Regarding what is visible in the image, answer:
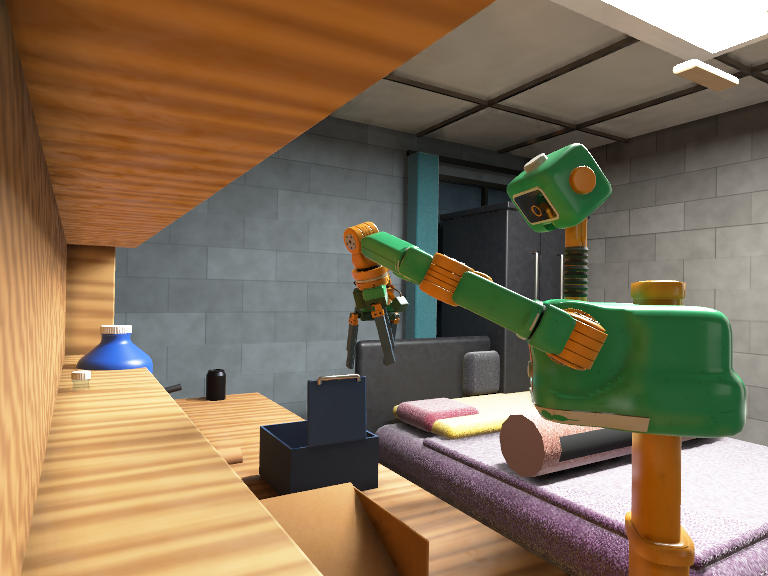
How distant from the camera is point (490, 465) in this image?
2313 mm

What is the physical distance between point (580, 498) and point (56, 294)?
1.871 m

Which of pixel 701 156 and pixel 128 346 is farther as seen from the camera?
pixel 701 156

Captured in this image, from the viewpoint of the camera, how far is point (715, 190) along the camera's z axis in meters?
3.705

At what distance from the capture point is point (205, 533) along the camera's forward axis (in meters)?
0.432

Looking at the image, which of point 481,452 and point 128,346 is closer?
point 128,346

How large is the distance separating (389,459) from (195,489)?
251.9 centimetres

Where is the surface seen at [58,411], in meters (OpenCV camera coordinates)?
(-0.537, 0.204, 0.847)

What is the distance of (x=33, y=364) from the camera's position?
433mm

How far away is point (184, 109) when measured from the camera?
0.370m

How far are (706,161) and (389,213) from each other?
7.798 feet

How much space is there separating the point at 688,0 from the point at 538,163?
1.740 meters

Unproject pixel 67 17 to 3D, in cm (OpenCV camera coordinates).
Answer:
(-15.2, -13.0, 24.6)

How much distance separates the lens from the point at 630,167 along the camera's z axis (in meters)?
4.281

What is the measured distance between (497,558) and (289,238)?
10.483ft

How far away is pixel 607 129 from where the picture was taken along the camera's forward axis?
4085mm

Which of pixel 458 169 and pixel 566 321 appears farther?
pixel 458 169

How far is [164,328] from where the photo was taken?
329.7 centimetres

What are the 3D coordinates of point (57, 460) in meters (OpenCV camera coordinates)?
(-0.387, 0.204, 0.608)

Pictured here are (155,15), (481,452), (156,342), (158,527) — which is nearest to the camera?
(155,15)

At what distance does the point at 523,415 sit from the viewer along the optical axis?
7.036 ft

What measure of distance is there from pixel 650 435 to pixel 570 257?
335 millimetres

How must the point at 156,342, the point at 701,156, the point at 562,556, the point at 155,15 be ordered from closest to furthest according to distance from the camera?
the point at 155,15
the point at 562,556
the point at 156,342
the point at 701,156
